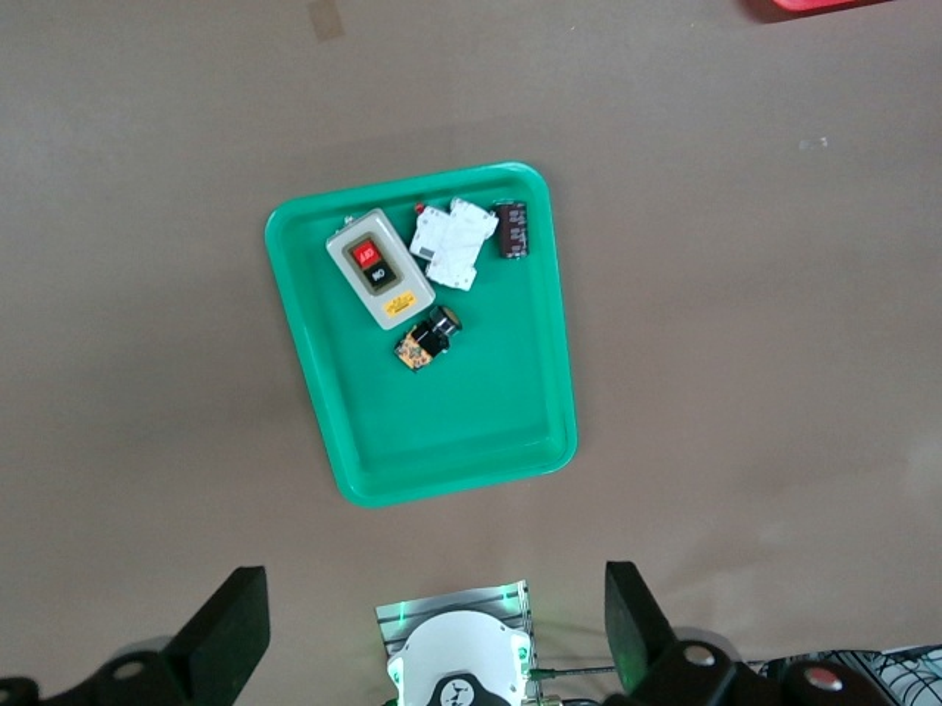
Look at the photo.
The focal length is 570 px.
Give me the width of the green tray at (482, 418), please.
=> My estimate is 26.6 cm.
